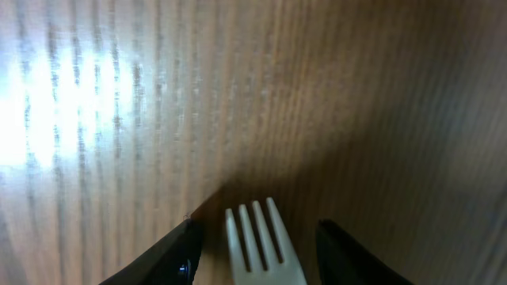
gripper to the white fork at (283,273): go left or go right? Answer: Easy: right.
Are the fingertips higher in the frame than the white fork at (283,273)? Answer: Yes.
